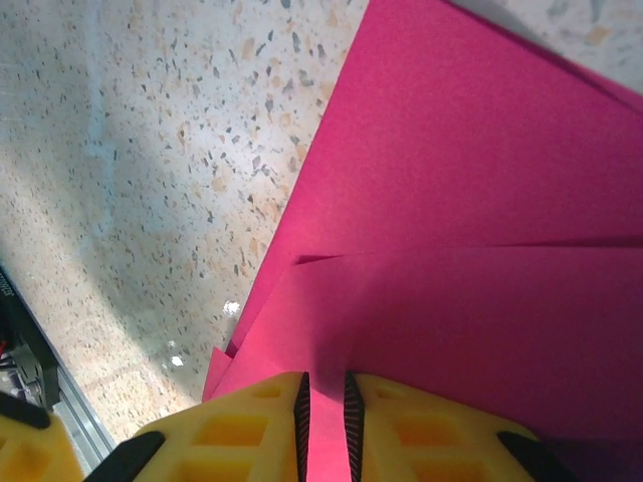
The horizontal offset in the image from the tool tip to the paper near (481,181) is 0.9 in to the right.
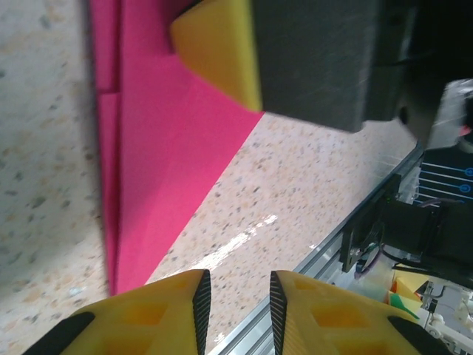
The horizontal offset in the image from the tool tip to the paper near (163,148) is 1.3 in to the left.
